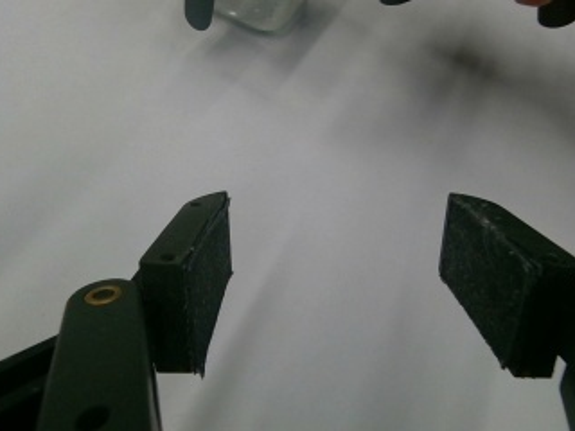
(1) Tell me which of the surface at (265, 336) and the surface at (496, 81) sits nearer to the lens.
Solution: surface at (265, 336)
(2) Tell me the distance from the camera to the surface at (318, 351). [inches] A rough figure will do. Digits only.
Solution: 7
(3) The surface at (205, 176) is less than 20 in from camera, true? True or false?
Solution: true
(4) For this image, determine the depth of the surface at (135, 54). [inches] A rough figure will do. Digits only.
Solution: 9
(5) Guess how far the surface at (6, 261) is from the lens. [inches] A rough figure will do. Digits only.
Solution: 6
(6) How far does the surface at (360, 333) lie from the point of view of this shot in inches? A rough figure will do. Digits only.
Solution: 7
